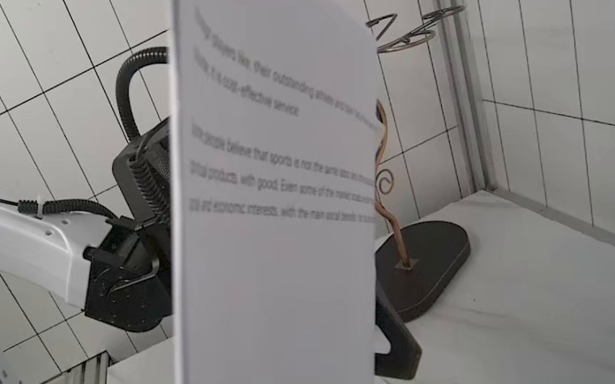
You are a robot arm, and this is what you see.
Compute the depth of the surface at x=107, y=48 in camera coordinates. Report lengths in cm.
66.7 cm
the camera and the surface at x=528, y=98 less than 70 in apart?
yes
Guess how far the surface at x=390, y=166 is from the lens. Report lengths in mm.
899 mm
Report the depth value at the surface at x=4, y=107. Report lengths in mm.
627 mm
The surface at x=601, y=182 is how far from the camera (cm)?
73.9 cm
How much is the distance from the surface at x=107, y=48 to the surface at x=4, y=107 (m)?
0.172 m
